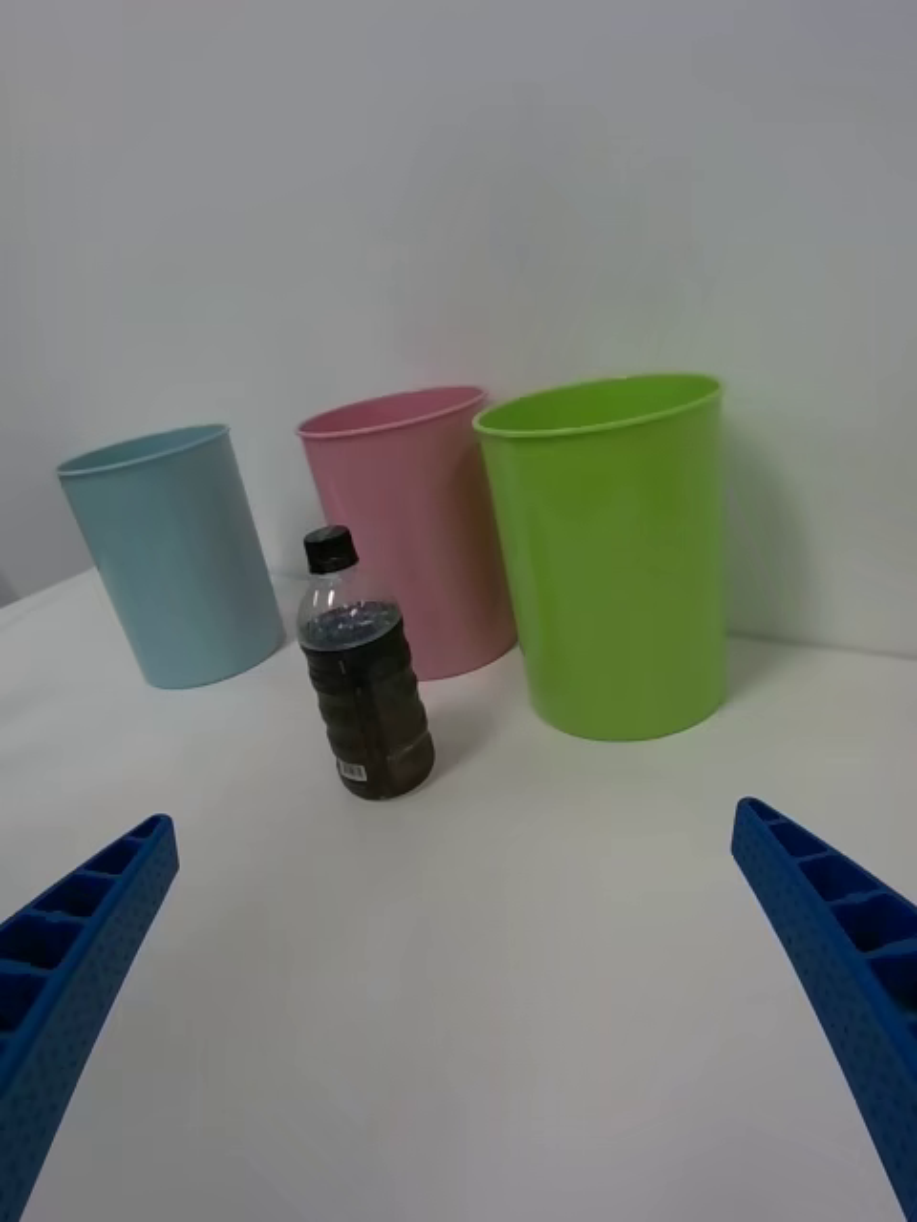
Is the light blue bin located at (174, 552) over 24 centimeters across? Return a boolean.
False

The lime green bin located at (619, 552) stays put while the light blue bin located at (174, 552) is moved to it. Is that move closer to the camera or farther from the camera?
Closer.

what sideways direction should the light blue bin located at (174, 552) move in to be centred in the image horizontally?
Right.

